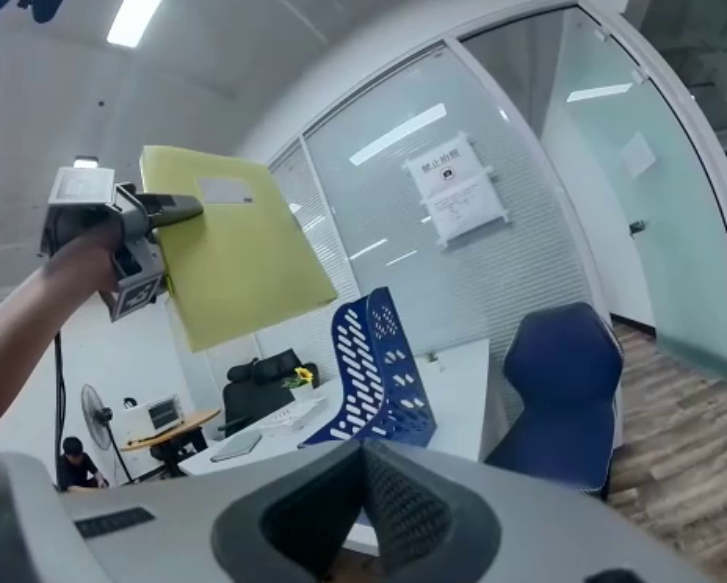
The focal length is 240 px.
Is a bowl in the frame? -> No
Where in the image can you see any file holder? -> [372, 373]
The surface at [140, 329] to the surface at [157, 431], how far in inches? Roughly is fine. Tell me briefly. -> The distance of the surface at [140, 329] from the surface at [157, 431] is about 84 in.
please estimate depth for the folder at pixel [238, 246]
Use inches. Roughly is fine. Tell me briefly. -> From the lens, the folder at pixel [238, 246] is about 13 in away.
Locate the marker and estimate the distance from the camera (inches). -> This image doesn't seem to have a marker in it.
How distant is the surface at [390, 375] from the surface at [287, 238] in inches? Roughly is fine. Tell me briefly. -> A string stretched from the surface at [287, 238] to the surface at [390, 375] would measure 12 in.
